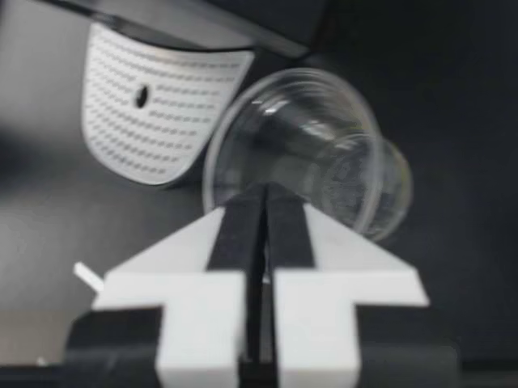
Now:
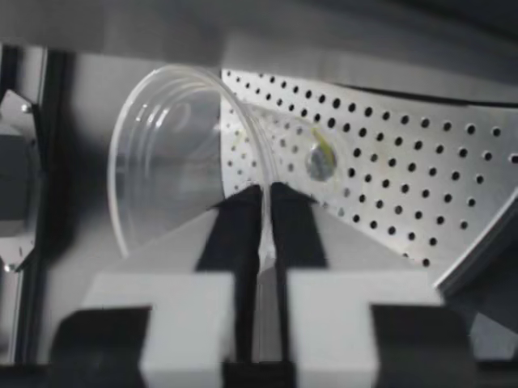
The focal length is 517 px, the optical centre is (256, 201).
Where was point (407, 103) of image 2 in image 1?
[185, 52]
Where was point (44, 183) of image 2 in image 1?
out of view
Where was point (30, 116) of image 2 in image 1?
out of view
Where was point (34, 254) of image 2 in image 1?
out of view
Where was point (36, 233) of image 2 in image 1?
out of view
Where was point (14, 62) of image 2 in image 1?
out of view
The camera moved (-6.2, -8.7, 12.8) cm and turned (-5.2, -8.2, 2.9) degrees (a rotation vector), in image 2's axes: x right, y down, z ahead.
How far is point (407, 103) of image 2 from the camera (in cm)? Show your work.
Match in image 1: (185, 52)
Lens distortion: small
Corrected for the turn = (185, 52) rotated by (5.2, 8.2, -2.9) degrees = (250, 4)
Shift in x = 250 - 407 = -157 px
Pixels from centre = 250 - 256 = -6 px
Depth = (focal length × move right - pixels from centre × move ahead) / shift = (517 × (-6.2) - (-6) × 12.8) / (-157) = (-3205.4 - (-76.8)) / (-157) = -3128.6 / (-157) = 19.9 cm
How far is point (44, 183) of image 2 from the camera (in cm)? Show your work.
Match in image 1: out of view, so can't triangulate
Depth ≈ 53.9 cm
